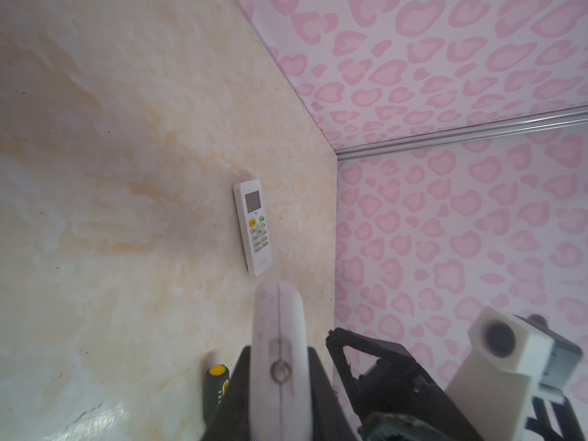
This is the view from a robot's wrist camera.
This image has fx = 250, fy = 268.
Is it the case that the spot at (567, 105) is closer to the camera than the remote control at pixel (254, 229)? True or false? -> false
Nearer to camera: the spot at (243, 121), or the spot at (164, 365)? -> the spot at (164, 365)
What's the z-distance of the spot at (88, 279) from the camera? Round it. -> 18 centimetres
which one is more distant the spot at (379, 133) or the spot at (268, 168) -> the spot at (379, 133)
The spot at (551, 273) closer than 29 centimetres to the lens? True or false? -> false
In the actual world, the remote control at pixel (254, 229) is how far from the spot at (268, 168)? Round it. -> 12 centimetres
